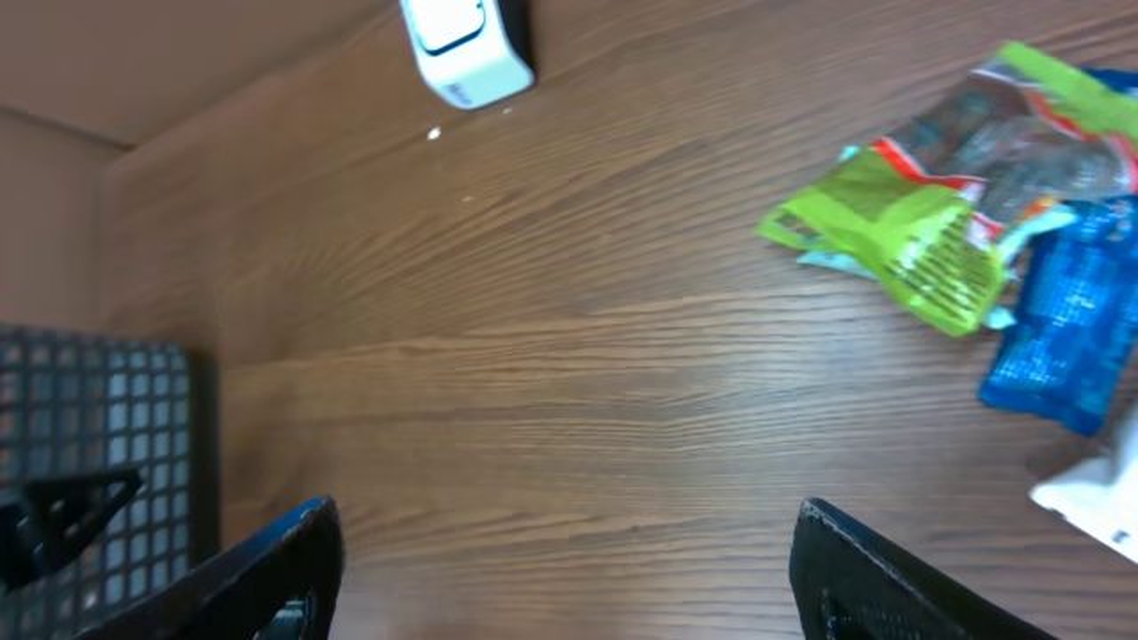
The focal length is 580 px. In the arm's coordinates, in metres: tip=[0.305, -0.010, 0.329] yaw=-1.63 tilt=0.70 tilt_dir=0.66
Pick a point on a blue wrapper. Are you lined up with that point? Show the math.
Blue wrapper: pixel (1069, 340)
Going straight down, the gripper lands at: (808, 403)
Offset right in the picture ≈ 0.132 m
Offset up in the picture ≈ 0.041 m
Picture right, in the arm's axes = (cos(yaw), sin(yaw)) = (cos(-1.63), sin(-1.63)) = (-0.059, -0.998)
Picture up, in the arm's axes = (-sin(yaw), cos(yaw)) = (0.998, -0.059)
Move = offset right × picture right + offset up × picture up = 0.132 × (-0.059, -0.998) + 0.041 × (0.998, -0.059) = (0.033, -0.134) m
Target = tip + move = (0.305, -0.010) + (0.033, -0.134) = (0.338, -0.144) m
Distance to move = √(0.033² + (-0.134)²) = 0.138 m
Lined up (within 0.02 m)? 0.138 ≥ 0.02, so no
